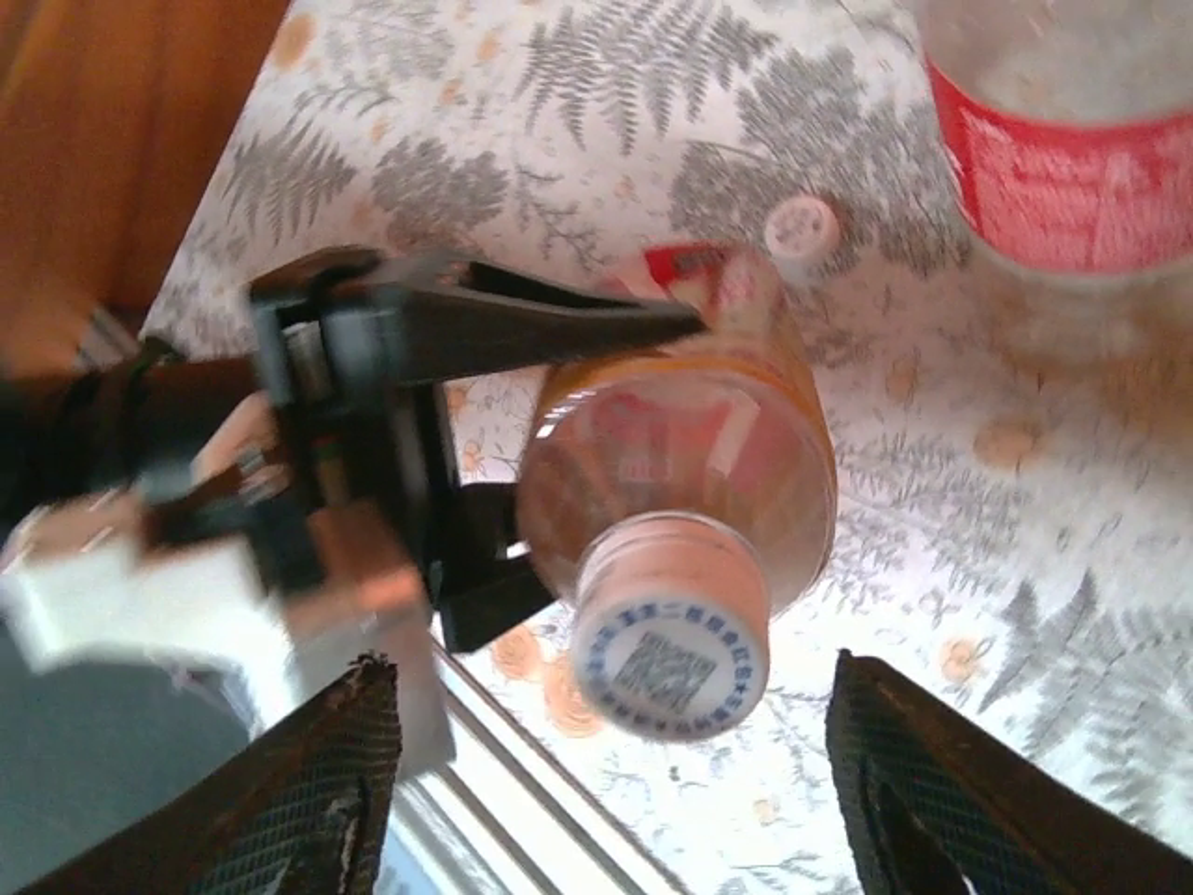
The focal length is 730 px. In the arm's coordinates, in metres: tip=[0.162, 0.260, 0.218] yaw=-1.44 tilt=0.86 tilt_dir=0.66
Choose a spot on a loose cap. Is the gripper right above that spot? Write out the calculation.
Loose cap: at (802, 230)
Spot straight below the gripper: (651, 691)
Offset right in the image ≈ -0.015 m (as if seen from straight overhead; perspective puts the point's pixel right of the landing spot)
Offset up in the image ≈ 0.171 m
Image right, in the arm's axes = (cos(yaw), sin(yaw)) = (cos(-1.44), sin(-1.44)) = (0.130, -0.991)
Image up, in the arm's axes = (-sin(yaw), cos(yaw)) = (0.991, 0.130)
Move = offset right × image right + offset up × image up = -0.015 × (0.130, -0.991) + 0.171 × (0.991, 0.130) = (0.168, 0.037) m
Target = tip + move = (0.162, 0.260) + (0.168, 0.037) = (0.330, 0.297) m
Length of the move = √(0.168² + 0.037²) = 0.172 m
Lined up (within 0.02 m)? 0.172 ≥ 0.02, so no
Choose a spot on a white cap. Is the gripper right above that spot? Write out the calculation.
White cap: at (668, 653)
Spot straight below the gripper: (651, 691)
Offset right in the image ≈ 0.004 m
Offset up in the image ≈ 0.006 m
Image right, in the arm's axes = (cos(yaw), sin(yaw)) = (cos(-1.44), sin(-1.44)) = (0.130, -0.991)
Image up, in the arm's axes = (-sin(yaw), cos(yaw)) = (0.991, 0.130)
Move = offset right × image right + offset up × image up = 0.004 × (0.130, -0.991) + 0.006 × (0.991, 0.130) = (0.006, -0.003) m
Target = tip + move = (0.162, 0.260) + (0.006, -0.003) = (0.168, 0.257) m
Length of the move = √(0.006² + (-0.003)²) = 0.007 m
Lined up (within 0.02 m)? 0.007 < 0.02, so yes
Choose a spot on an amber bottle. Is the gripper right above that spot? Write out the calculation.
Amber bottle: at (755, 439)
Spot straight below the gripper: (651, 691)
Offset right in the image ≈ 0.009 m
Offset up in the image ≈ 0.043 m
Image right, in the arm's axes = (cos(yaw), sin(yaw)) = (cos(-1.44), sin(-1.44)) = (0.130, -0.991)
Image up, in the arm's axes = (-sin(yaw), cos(yaw)) = (0.991, 0.130)
Move = offset right × image right + offset up × image up = 0.009 × (0.130, -0.991) + 0.043 × (0.991, 0.130) = (0.044, -0.003) m
Target = tip + move = (0.162, 0.260) + (0.044, -0.003) = (0.206, 0.257) m
Length of the move = √(0.044² + (-0.003)²) = 0.044 m
Lined up (within 0.02 m)? 0.044 ≥ 0.02, so no
